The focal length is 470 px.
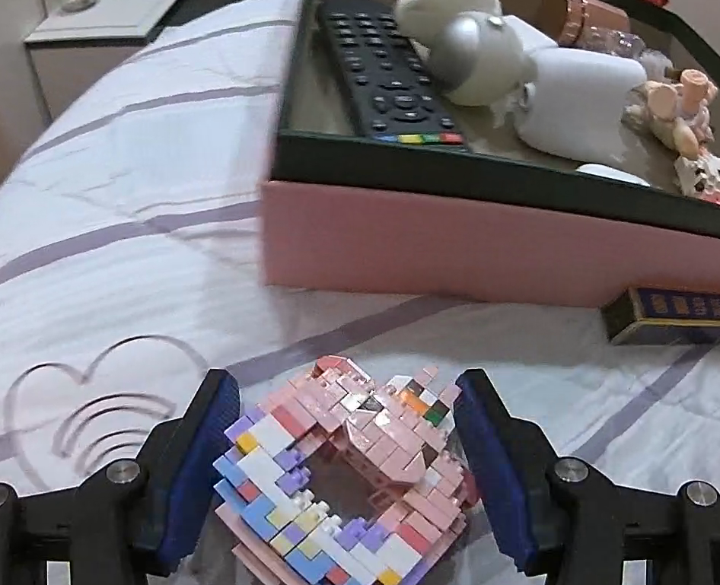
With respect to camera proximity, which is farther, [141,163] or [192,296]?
[141,163]

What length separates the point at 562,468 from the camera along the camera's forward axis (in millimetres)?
74

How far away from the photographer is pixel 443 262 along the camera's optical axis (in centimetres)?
13.8

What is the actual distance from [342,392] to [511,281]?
7.3 centimetres

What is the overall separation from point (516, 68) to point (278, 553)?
0.193 meters

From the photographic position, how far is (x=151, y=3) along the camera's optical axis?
760 mm

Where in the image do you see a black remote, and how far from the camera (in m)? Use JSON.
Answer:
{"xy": [392, 78], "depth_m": 0.190}

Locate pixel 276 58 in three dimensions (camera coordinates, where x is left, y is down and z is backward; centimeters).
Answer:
(4.2, -11.9, -21.6)

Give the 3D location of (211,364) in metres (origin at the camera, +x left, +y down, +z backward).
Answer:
(0.042, 0.021, -0.128)

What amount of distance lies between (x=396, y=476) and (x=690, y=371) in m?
0.143

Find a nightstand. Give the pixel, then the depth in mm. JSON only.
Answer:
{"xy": [118, 10], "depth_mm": 736}

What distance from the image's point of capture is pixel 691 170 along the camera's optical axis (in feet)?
0.629

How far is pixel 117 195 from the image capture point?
15.3cm

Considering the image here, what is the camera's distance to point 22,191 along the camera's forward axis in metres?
0.149

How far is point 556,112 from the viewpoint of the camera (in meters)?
0.179

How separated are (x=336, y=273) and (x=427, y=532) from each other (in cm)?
8.1

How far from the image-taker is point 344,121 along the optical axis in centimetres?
19.0

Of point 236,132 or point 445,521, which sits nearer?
point 445,521

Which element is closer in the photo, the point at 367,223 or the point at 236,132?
the point at 367,223
